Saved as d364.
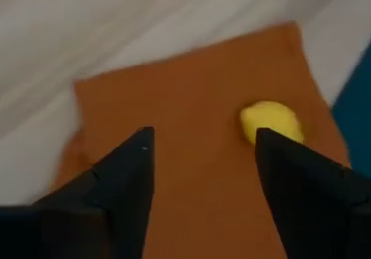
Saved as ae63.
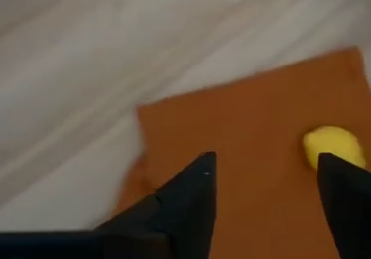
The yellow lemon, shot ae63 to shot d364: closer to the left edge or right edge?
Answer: Left edge
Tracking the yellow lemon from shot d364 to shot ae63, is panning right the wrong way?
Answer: No
